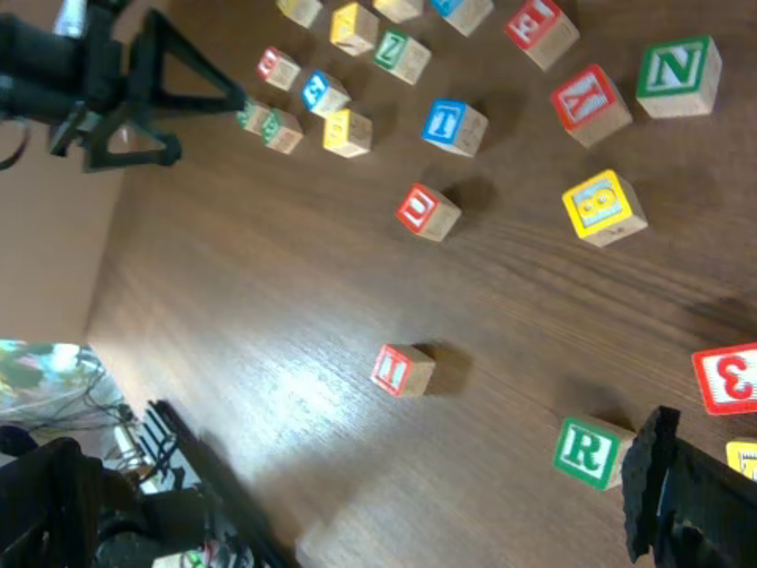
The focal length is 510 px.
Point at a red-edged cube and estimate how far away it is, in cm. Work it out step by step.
Location: (738, 371)
Endpoints: (737, 345), (748, 412)
Size in pixels = √((748 − 737)² + (412 − 345)²) = 68 px
True size ≈ 3.1 cm
Depth = focal length × true size ÷ size in pixels = 510 × 3.1 ÷ 68 = 23.2 cm
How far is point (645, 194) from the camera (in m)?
0.300
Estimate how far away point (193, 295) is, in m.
0.681
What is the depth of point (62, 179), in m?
0.866
